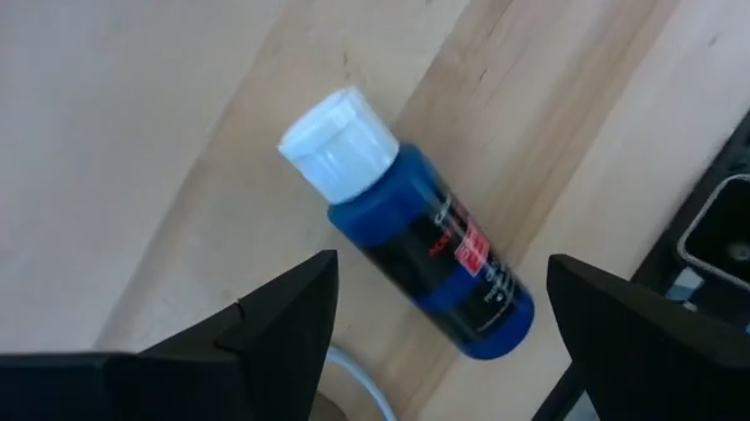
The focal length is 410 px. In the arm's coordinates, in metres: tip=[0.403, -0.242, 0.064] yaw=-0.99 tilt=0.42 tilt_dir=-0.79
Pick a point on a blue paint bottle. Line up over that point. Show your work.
Blue paint bottle: pixel (429, 257)
Where the gripper would land: (445, 269)
Error right in the image ≈ -0.006 m
Error up in the image ≈ 0.006 m
Image right, in the arm's axes = (cos(yaw), sin(yaw)) = (cos(-0.99), sin(-0.99)) = (0.549, -0.836)
Image up, in the arm's axes = (-sin(yaw), cos(yaw)) = (0.836, 0.549)
Move = error right × image right + error up × image up = -0.006 × (0.549, -0.836) + 0.006 × (0.836, 0.549) = (0.002, 0.008) m
New position = tip + move = (0.403, -0.242) + (0.002, 0.008) = (0.405, -0.234) m
Length of the move = √(0.002² + 0.008²) = 0.008 m
Lined up already (within 0.02 m)? 0.008 < 0.02, so yes
